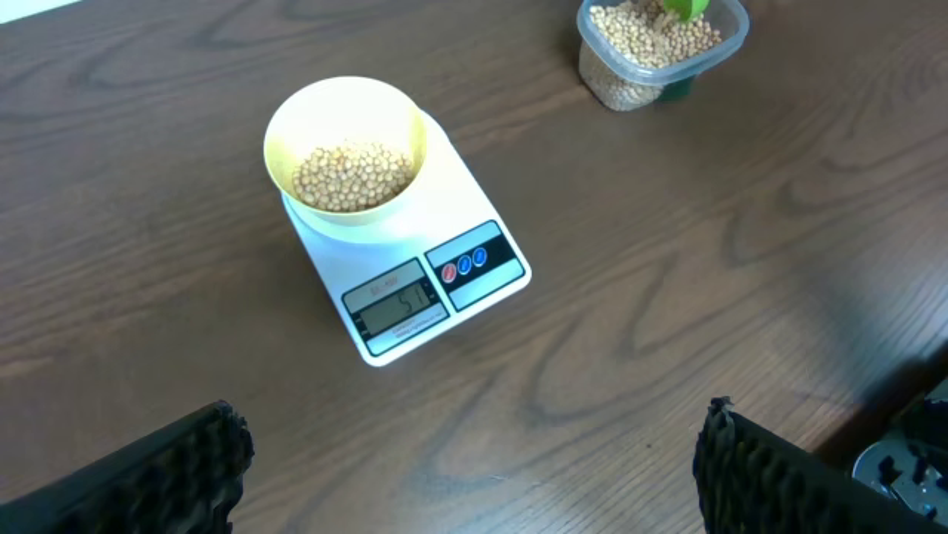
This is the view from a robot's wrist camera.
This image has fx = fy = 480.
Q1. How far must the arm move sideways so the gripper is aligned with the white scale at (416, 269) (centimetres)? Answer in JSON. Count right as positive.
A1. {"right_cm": -4.8}

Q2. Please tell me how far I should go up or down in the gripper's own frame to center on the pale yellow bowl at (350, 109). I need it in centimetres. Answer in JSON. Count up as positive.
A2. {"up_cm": 1.7}

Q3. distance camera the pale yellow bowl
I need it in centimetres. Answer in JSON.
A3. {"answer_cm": 38.2}

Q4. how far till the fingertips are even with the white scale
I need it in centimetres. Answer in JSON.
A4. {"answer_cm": 27.1}

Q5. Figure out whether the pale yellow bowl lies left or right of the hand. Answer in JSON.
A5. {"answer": "left"}

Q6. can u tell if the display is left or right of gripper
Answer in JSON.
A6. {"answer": "left"}

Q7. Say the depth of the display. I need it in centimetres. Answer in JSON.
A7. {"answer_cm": 37.4}

